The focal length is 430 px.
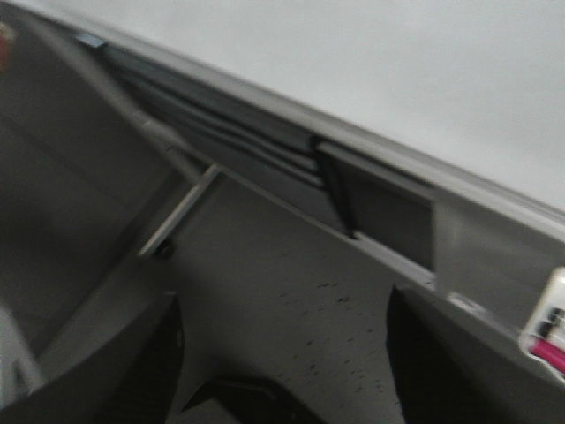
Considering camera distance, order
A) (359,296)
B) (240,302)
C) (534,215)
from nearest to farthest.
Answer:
(534,215), (359,296), (240,302)

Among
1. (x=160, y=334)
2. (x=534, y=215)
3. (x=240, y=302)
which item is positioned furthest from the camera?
(x=240, y=302)

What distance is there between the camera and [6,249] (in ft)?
3.37

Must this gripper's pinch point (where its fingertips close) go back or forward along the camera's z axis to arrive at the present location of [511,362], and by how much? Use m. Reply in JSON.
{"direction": "back", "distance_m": 0.040}

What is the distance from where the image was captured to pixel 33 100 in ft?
2.91

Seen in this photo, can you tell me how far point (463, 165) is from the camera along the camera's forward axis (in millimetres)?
285

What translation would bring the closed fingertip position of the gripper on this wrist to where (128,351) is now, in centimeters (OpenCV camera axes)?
(-3.1, -0.4, -3.4)

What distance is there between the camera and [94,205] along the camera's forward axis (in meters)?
1.16

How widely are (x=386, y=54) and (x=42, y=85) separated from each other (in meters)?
0.83

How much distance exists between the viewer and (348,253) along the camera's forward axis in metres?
1.15

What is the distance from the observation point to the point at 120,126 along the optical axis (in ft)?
3.52

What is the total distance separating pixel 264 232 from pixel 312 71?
0.94m

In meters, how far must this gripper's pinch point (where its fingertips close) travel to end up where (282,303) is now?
1.06

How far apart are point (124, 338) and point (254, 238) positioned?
1167mm

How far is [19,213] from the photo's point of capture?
1.00 meters

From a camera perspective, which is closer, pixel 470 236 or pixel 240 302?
pixel 470 236

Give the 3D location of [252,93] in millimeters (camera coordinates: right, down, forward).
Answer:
(-29, -97, 382)

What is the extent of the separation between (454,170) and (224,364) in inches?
38.58

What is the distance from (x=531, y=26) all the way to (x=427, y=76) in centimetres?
6.2

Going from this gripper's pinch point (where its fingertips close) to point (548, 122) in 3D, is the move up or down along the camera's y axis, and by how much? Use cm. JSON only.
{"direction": "up", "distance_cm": 7.6}

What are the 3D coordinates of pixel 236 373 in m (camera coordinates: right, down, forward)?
(-0.127, 0.432, 1.103)

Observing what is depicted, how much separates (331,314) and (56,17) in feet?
2.81

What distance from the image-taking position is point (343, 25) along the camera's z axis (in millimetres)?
297

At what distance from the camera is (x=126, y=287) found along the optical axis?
1.31 m

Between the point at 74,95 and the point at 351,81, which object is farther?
the point at 74,95

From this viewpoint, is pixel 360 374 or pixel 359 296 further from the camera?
pixel 359 296

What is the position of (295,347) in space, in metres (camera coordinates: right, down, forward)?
(0.023, 0.362, 1.085)
